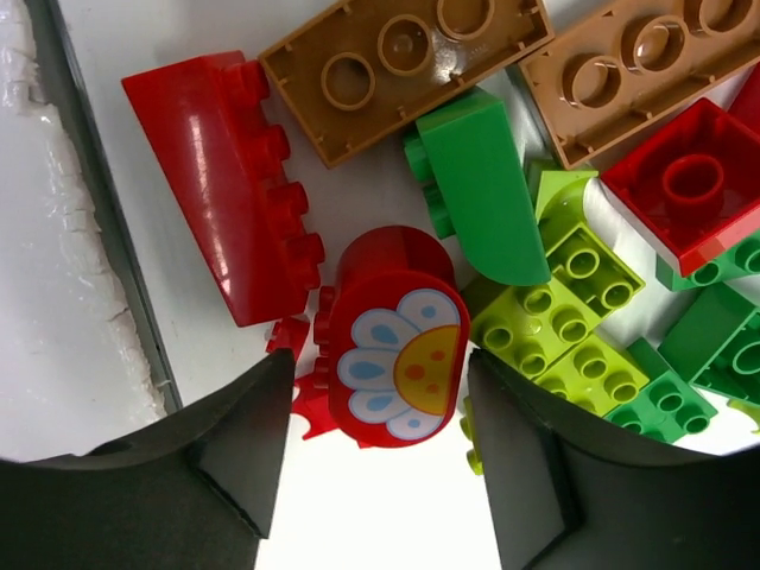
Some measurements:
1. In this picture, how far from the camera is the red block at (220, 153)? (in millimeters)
about 102 millimeters
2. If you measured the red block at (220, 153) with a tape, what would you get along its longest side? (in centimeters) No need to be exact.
about 6 centimeters
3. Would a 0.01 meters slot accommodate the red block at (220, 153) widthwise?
nope
